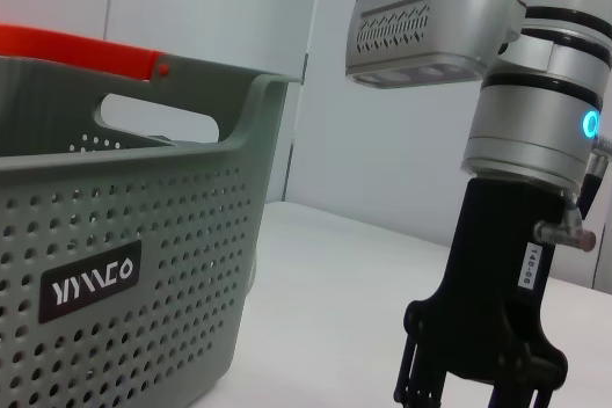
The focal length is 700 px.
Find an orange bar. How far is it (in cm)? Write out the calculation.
Position in the image: (21, 43)
Edge pixels: (18, 56), (22, 27)
Size in the image = √((22 − 18)² + (56 − 27)²) = 29 px
True size ≈ 2.3 cm
Depth = focal length × true size / size in the image = 700 × 2.3 / 29 = 55.5 cm
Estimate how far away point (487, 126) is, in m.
0.334
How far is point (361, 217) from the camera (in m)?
0.944
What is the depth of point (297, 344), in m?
0.517
